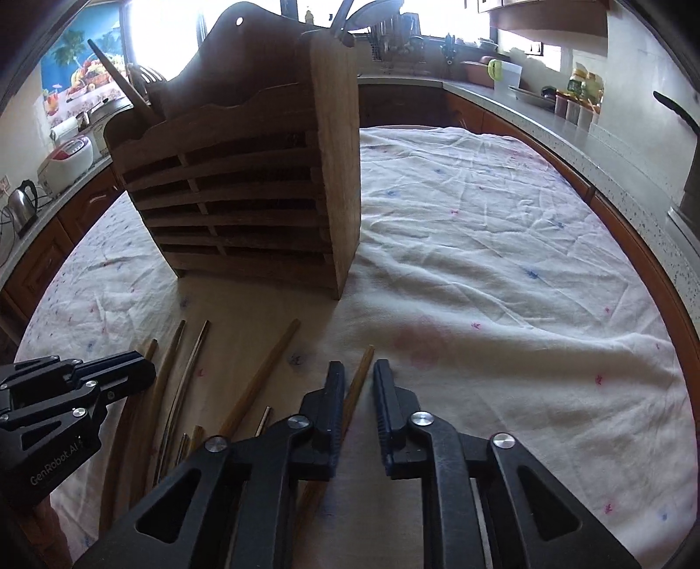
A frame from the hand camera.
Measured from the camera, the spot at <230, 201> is 4.8 inches away.
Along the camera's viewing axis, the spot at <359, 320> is 5.7 inches out.
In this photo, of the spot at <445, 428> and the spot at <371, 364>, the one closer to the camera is the spot at <445, 428>.
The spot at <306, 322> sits 5.8 inches from the camera.
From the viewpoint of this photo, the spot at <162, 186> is 4.6 inches away.
